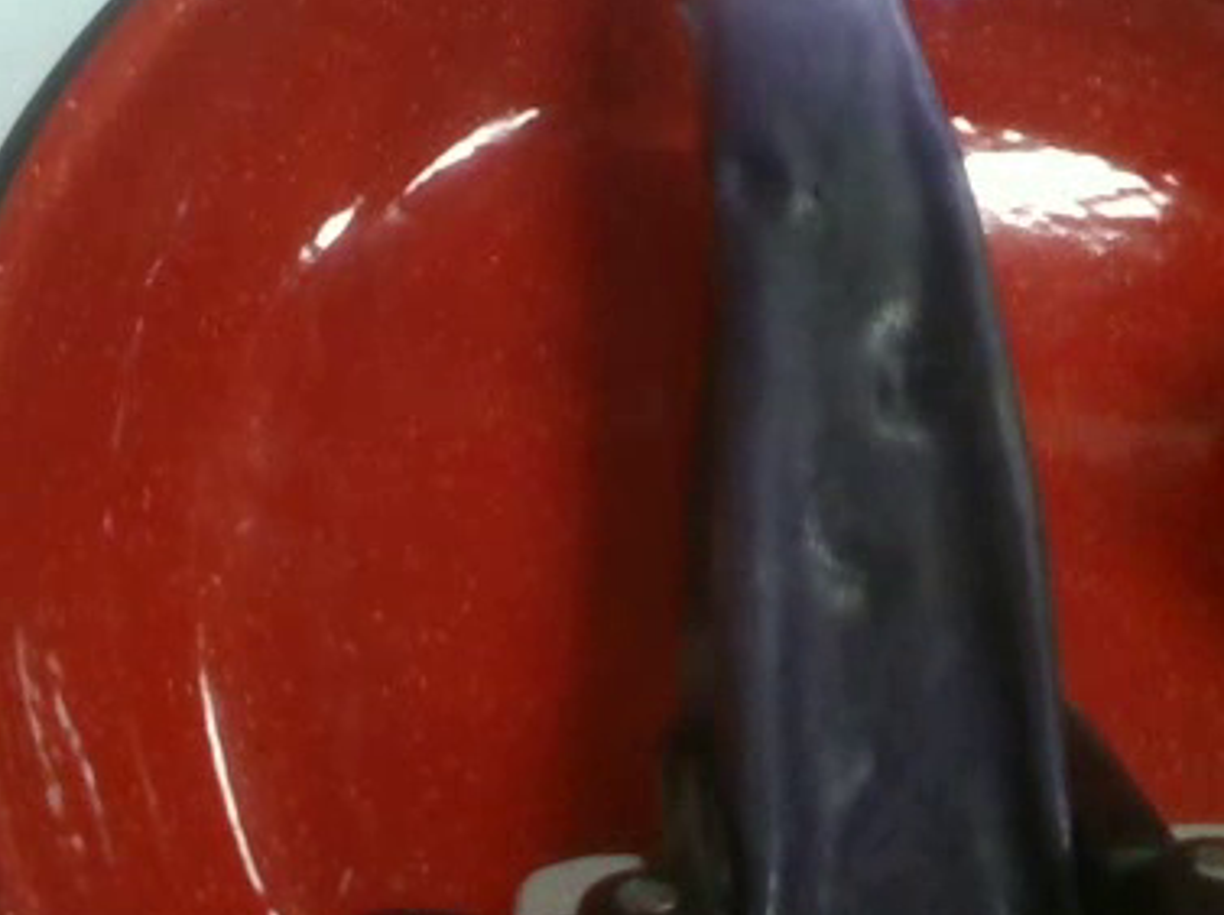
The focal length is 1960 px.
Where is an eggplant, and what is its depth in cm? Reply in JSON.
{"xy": [871, 494], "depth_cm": 19.1}
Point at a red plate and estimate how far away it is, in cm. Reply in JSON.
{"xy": [251, 592], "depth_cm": 22.2}
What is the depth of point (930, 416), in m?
0.195
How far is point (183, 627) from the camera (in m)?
0.217
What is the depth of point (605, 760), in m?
0.217
